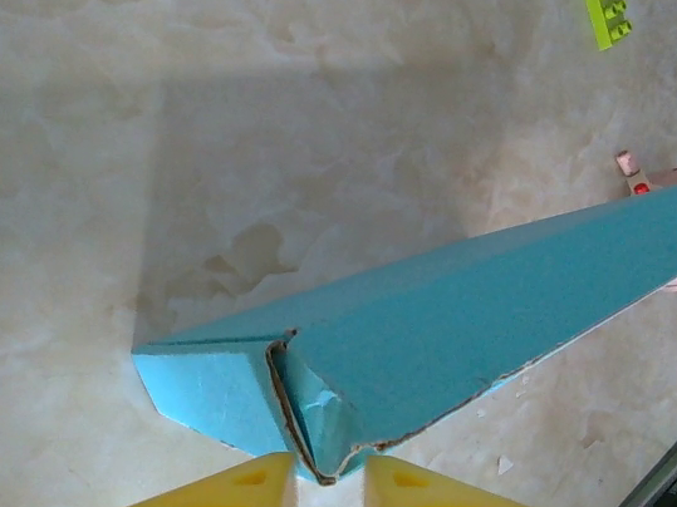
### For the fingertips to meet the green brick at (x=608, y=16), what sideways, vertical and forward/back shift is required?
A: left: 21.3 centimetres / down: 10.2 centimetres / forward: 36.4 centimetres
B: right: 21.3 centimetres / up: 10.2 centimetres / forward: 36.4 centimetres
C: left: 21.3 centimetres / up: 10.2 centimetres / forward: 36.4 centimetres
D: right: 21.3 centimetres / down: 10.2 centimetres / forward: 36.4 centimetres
B

